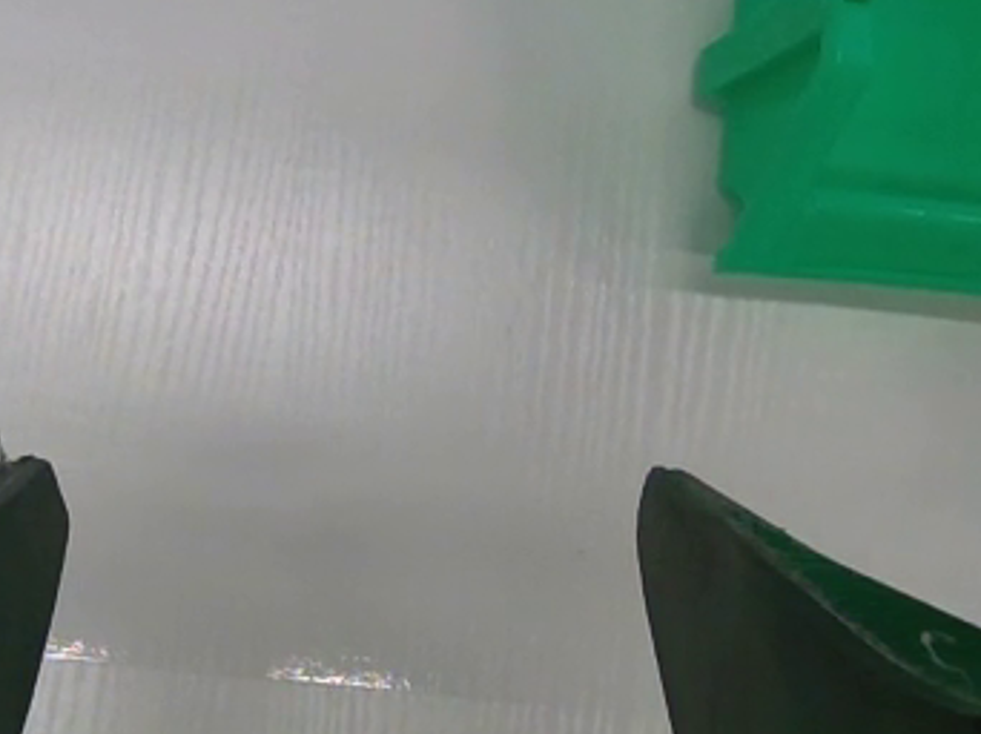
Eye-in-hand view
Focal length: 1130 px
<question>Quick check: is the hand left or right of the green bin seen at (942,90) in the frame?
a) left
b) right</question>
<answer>a</answer>
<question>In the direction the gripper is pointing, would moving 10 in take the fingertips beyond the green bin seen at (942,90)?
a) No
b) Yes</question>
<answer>b</answer>
